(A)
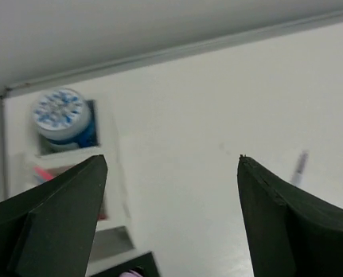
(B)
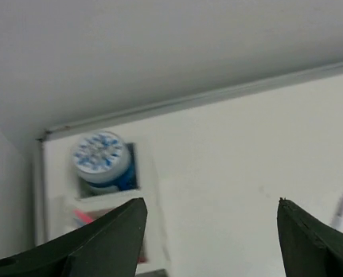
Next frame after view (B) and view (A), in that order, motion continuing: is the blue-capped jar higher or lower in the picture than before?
Higher.
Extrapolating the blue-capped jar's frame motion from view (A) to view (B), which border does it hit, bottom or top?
Bottom.
